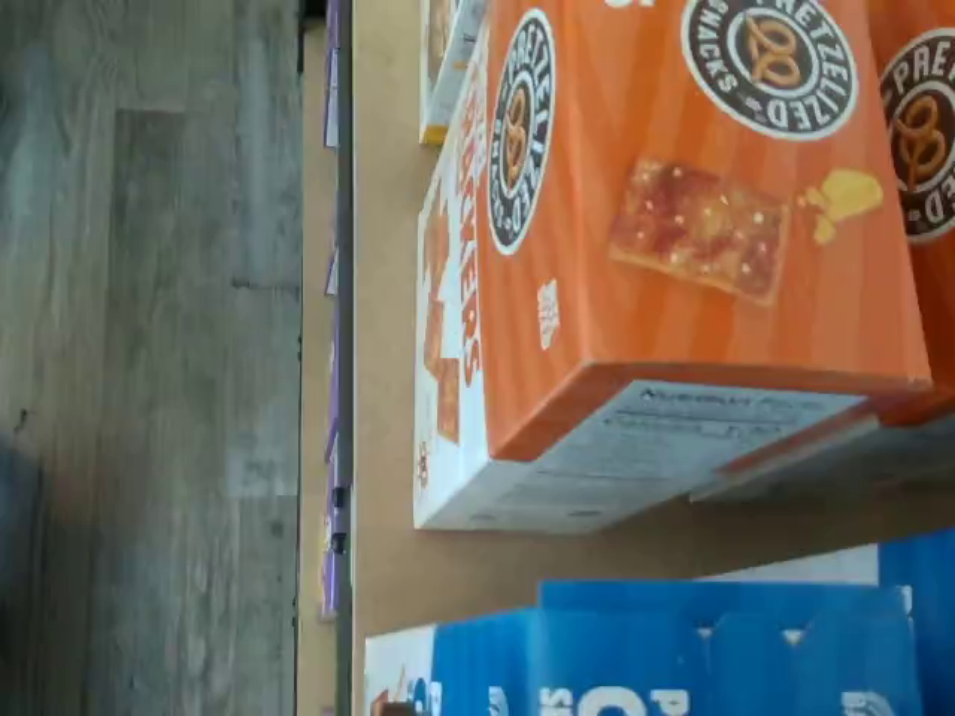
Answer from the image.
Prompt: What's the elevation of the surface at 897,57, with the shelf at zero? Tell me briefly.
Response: It's 163 millimeters up.

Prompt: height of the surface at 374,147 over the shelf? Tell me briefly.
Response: It's 0 millimeters up.

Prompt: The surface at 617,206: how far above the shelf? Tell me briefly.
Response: It's 210 millimeters up.

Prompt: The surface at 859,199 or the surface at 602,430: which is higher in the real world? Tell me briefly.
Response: The surface at 859,199 is higher.

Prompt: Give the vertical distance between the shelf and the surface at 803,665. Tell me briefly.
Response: Its height is 212 millimeters.

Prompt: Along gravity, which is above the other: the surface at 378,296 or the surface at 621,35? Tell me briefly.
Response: The surface at 621,35 is higher.

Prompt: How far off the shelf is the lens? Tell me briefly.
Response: The camera is at 355 millimeters.

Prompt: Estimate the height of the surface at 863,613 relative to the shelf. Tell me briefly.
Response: It's 212 millimeters up.

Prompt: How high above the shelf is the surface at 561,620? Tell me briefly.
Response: Its height is 213 millimeters.

